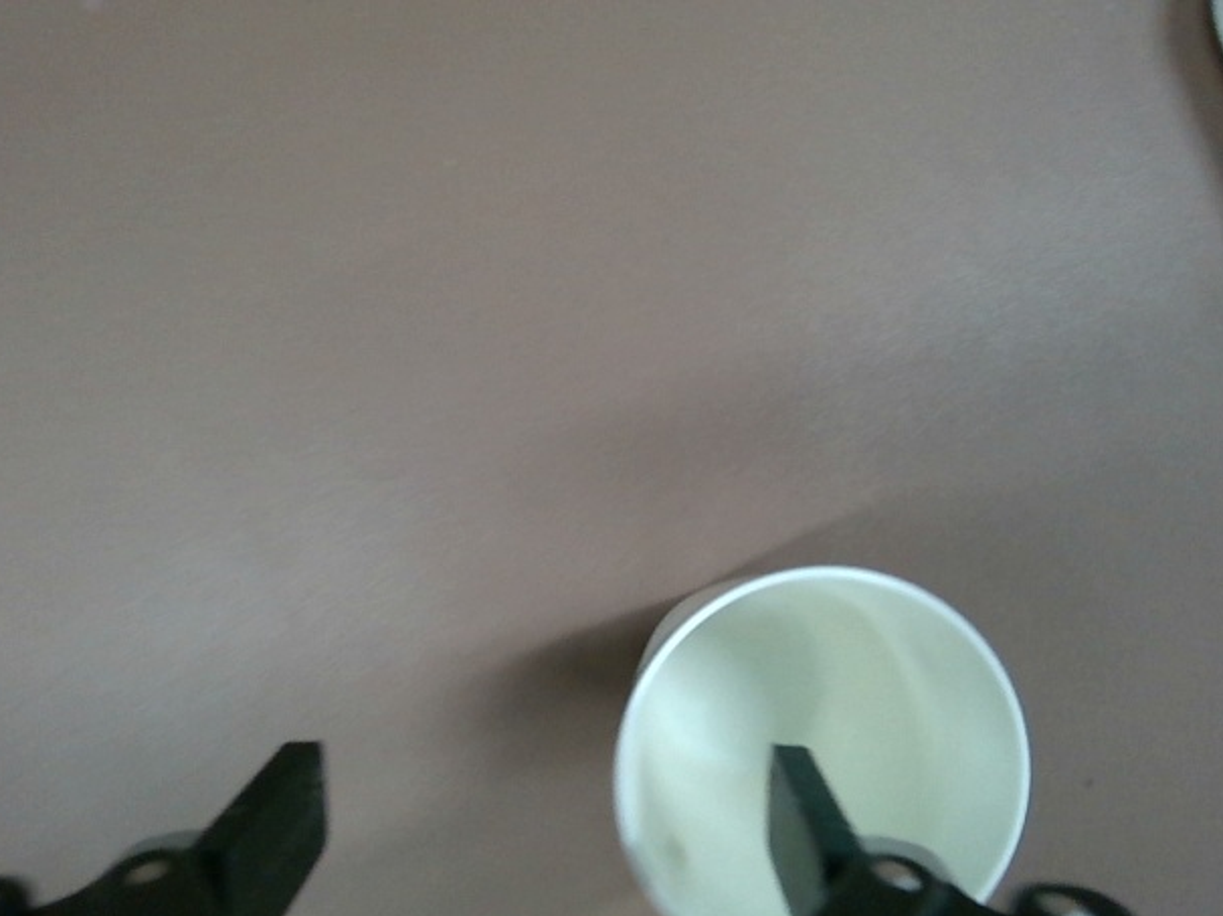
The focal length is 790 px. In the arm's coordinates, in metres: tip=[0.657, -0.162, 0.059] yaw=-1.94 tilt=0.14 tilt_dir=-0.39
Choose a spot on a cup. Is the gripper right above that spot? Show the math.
Cup: pixel (892, 688)
Spot straight below the gripper: (559, 721)
Offset right in the picture ~ 0.083 m
Offset up in the picture ~ 0.015 m
Picture right, in the arm's axes = (cos(yaw), sin(yaw)) = (cos(-1.94), sin(-1.94)) = (-0.361, -0.933)
Picture up, in the arm's axes = (-sin(yaw), cos(yaw)) = (0.933, -0.361)
Move = offset right * picture right + offset up * picture up = 0.083 * (-0.361, -0.933) + 0.015 * (0.933, -0.361) = (-0.016, -0.083) m
Goal = tip + move = (0.657, -0.162) + (-0.016, -0.083) = (0.641, -0.245) m
Distance to move = sqrt((-0.016)**2 + (-0.083)**2) = 0.085 m
Lined up (within 0.02 m)? 0.085 >= 0.02, so no
